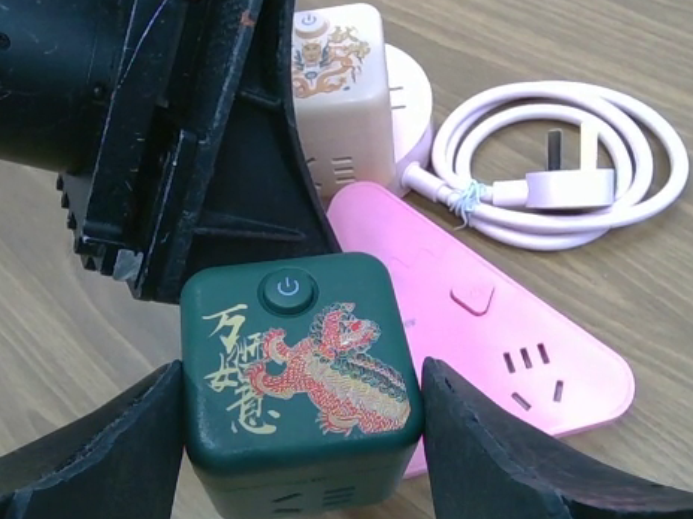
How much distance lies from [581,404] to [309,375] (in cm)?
10.8

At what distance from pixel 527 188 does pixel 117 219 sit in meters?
0.180

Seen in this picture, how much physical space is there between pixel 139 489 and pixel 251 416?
30 mm

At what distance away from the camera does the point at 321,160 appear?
0.236 meters

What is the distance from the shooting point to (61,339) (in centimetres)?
28.2

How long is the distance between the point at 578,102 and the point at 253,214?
0.198 m

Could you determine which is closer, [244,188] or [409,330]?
[244,188]

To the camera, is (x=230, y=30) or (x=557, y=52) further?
(x=557, y=52)

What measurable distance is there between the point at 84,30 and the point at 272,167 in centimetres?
6.1

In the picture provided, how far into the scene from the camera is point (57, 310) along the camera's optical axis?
11.49 inches

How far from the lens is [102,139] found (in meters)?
0.148

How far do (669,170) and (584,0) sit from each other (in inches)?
5.09

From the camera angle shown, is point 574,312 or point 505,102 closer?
point 574,312

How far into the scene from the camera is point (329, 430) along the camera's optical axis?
0.129 meters

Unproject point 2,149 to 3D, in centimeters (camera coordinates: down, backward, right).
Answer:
(-2.9, -15.3, -9.0)

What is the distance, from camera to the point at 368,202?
24.0cm

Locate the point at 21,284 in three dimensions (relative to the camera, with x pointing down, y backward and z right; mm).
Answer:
(13, -304, -172)

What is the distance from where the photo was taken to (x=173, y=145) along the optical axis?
156 mm

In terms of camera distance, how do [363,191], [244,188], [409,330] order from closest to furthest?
[244,188] < [409,330] < [363,191]

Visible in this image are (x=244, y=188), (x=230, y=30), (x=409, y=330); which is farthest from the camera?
(x=409, y=330)

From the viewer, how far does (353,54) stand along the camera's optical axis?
0.218m

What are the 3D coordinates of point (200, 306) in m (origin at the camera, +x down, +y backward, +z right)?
(0.012, -0.143, -0.036)

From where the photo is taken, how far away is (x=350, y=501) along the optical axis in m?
0.160
